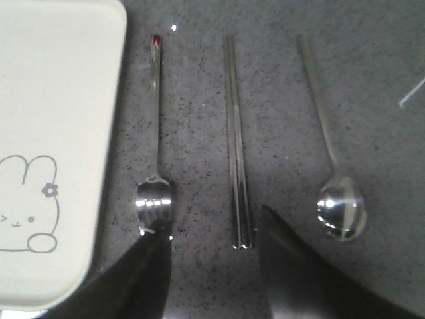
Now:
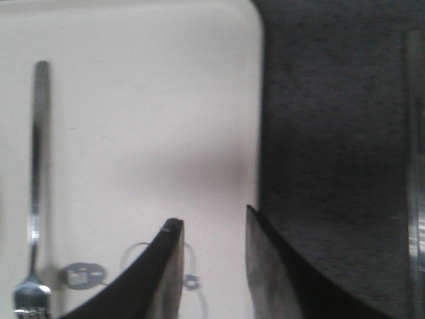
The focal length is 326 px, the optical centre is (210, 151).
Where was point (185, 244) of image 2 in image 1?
[50, 157]
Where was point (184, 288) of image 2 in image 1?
[43, 194]
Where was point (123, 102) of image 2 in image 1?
[27, 54]
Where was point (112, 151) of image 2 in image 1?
[9, 86]
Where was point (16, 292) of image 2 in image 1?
out of view
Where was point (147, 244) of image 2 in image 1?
[17, 156]
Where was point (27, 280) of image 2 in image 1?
out of view
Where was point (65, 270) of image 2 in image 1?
out of view
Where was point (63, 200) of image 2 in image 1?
out of view
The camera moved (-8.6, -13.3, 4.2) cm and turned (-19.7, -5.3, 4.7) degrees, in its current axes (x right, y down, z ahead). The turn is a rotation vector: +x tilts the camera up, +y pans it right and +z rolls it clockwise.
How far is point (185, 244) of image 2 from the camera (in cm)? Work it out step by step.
Same point in image 1: (50, 157)
Lens distortion: small
With the camera's turn undone = (50, 157) rotated by (19.7, 5.3, -4.7) degrees = (76, 56)
Shift in y = 56 - 244 = -188 px
Pixels from centre = 56 - 151 = -95 px
Depth = (focal length * move down - pixels from centre * move ahead) / shift = (326 * (-13.3) - (-95) * 4.2) / (-188) = (-4335.8 - (-399)) / (-188) = -3936.8 / (-188) = 20.9 cm
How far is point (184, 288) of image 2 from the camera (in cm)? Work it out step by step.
Same point in image 1: (43, 194)
Lens distortion: small
With the camera's turn undone = (43, 194) rotated by (19.7, 5.3, -4.7) degrees = (78, 93)
Shift in y = 93 - 288 = -195 px
Pixels from centre = 93 - 151 = -58 px
Depth = (focal length * move down - pixels from centre * move ahead) / shift = (326 * (-13.3) - (-58) * 4.2) / (-195) = (-4335.8 - (-243.6)) / (-195) = -4092.2 / (-195) = 21.0 cm
